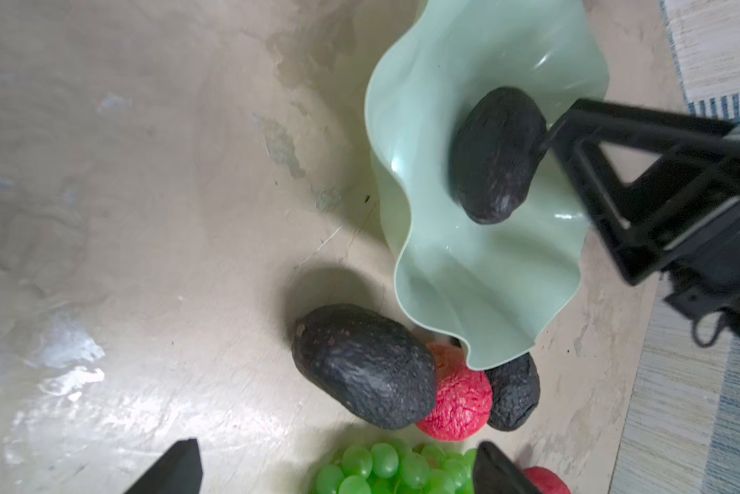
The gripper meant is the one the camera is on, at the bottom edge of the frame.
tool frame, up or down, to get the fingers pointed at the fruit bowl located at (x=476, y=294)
down

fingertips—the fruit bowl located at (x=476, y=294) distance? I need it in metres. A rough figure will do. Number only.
0.19

